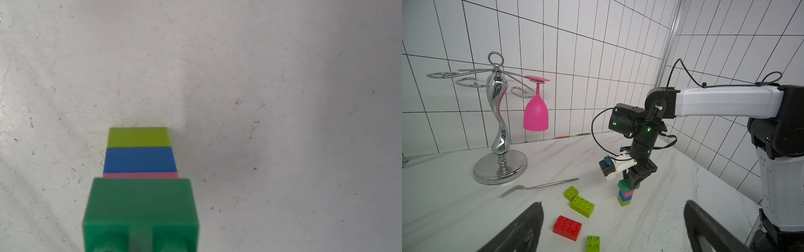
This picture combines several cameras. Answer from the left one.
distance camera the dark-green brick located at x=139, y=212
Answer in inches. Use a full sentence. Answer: The camera sees the dark-green brick located at x=139, y=212 at a depth of 3.4 in.
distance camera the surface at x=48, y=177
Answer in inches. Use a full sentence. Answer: The camera sees the surface at x=48, y=177 at a depth of 5.9 in.
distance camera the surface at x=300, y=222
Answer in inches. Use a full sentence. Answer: The camera sees the surface at x=300, y=222 at a depth of 8.0 in.
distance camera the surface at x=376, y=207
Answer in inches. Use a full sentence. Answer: The camera sees the surface at x=376, y=207 at a depth of 8.3 in.
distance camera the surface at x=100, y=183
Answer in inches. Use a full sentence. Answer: The camera sees the surface at x=100, y=183 at a depth of 3.7 in.
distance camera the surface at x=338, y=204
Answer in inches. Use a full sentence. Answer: The camera sees the surface at x=338, y=204 at a depth of 8.0 in.
